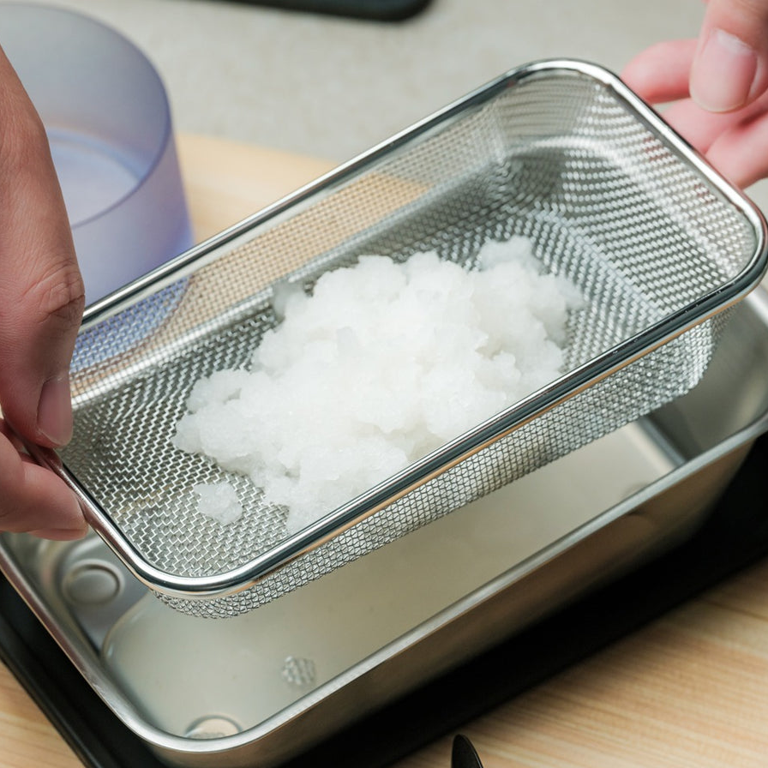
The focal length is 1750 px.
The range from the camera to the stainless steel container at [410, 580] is 39.3 centimetres.
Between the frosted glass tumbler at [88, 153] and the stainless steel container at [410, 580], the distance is 14.7 centimetres.
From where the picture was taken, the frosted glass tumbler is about 45.1 centimetres away.
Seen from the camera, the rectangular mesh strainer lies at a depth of 42.0 centimetres.
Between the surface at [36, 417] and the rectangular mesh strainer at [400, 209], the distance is 12.2 centimetres.
